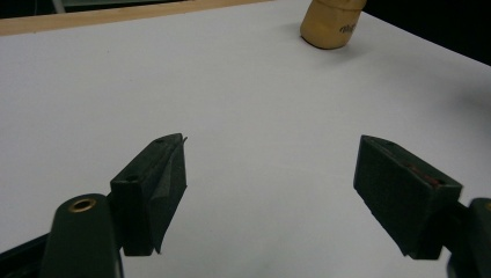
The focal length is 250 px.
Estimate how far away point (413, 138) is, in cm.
27.2
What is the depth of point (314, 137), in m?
0.249
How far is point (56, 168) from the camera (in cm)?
18.2
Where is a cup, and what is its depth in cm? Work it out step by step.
Pixel: (329, 22)
Edges: (302, 24), (356, 24)
Size in pixels = 356 - 302 = 54 px
Actual size ≈ 7.8 cm
Distance = focal length · actual size / size in pixels = 250 · 7.8 / 54 = 36.1 cm
